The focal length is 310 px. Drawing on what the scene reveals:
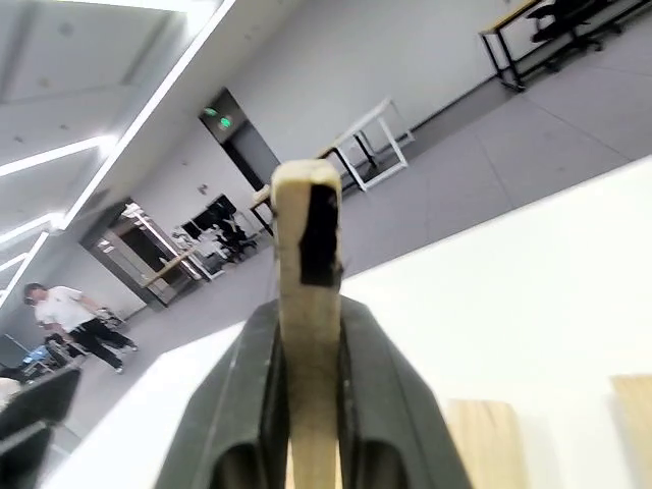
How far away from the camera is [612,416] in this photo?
0.554 ft

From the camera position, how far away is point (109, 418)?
0.753 meters

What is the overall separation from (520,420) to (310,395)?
0.189m

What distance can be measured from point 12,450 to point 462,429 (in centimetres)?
26.0

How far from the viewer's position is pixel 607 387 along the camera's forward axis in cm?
18.1

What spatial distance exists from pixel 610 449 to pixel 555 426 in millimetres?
28

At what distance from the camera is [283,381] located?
6.9cm

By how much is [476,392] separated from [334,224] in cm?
22.4

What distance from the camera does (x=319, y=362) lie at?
71mm

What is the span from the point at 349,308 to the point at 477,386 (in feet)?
0.663

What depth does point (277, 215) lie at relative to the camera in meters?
0.063

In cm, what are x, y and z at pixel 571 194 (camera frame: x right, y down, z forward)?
(27.1, -8.1, 33.8)

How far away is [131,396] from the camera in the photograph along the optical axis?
30.50 inches

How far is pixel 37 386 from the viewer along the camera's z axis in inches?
7.01

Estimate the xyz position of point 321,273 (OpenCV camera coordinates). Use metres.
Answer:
(0.000, 0.001, 0.064)

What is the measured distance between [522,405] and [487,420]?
24 millimetres

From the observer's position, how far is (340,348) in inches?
2.79

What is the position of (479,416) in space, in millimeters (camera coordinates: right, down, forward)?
(106, 101, 210)
